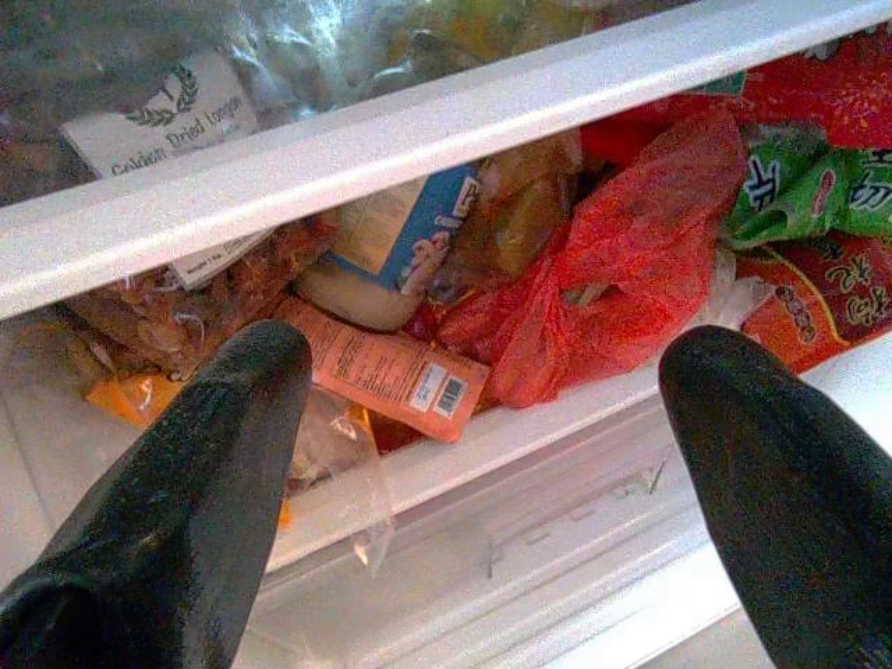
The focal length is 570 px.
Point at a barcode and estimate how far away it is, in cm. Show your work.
Position in the image: (448, 403)
Edges: (441, 414), (459, 380)
Span in pixels = sqrt((459 - 441)^2 + (414 - 380)^2) = 38 px
Real span ≈ 2.1 cm
Distance = focal length * real span / span in pixels = 570 * 2.1 / 38 = 31.5 cm
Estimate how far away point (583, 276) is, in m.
0.307
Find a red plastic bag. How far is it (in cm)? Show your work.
Position in the image: (639, 237)
Edges: (489, 384), (744, 172)
Span in pixels = sqrt((744 - 489)^2 + (384 - 172)^2) = 332 px
Real span ≈ 17.6 cm
Distance = focal length * real span / span in pixels = 570 * 17.6 / 332 = 30.2 cm
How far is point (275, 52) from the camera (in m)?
0.254
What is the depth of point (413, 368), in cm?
30.6
